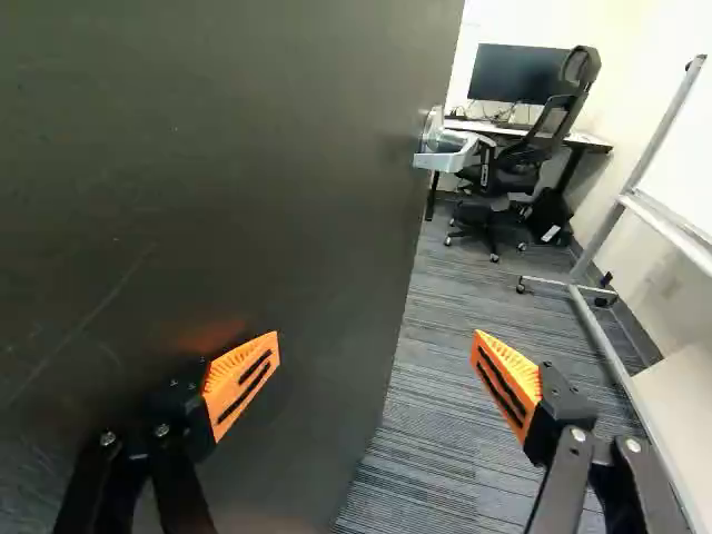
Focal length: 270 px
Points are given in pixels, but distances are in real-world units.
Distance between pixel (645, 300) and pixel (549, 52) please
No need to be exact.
178 centimetres
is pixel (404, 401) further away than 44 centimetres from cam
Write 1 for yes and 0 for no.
1
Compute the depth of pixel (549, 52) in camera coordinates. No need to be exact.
183 centimetres
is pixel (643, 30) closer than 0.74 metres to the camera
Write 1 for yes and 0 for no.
0
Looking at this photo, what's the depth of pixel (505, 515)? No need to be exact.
82 centimetres
